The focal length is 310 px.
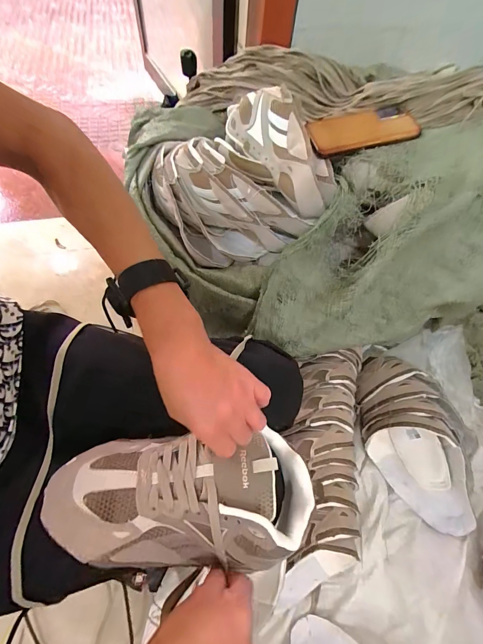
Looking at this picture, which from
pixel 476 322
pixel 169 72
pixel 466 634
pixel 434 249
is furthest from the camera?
pixel 169 72

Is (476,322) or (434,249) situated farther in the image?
(476,322)

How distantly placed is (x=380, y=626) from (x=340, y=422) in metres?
0.351

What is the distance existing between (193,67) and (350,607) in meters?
1.267

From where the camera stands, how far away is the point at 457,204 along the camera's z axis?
411 mm

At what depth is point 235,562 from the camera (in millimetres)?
283

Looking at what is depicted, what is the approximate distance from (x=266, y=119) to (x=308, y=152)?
0.095 meters

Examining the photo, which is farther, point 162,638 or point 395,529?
point 395,529

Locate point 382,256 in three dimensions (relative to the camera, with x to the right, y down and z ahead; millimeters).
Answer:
(209, -97, 455)

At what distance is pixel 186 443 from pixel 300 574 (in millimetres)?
444

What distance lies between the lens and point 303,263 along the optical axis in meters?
0.503

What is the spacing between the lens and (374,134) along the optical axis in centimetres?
45.1

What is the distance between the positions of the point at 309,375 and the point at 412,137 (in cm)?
43.1

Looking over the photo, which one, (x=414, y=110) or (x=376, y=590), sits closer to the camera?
(x=414, y=110)

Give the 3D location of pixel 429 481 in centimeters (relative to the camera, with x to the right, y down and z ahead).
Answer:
(37.1, 31.5, 60.8)

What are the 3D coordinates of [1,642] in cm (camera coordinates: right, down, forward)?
(-39.6, 53.0, 50.9)

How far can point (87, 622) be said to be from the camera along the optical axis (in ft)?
1.734

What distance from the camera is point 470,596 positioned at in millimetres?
543

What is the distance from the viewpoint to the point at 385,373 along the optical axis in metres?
0.641

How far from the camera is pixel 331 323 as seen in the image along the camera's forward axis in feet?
1.787

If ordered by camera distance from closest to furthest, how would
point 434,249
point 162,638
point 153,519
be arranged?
1. point 162,638
2. point 153,519
3. point 434,249

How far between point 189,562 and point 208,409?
16.5cm

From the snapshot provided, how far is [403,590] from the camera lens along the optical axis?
547mm
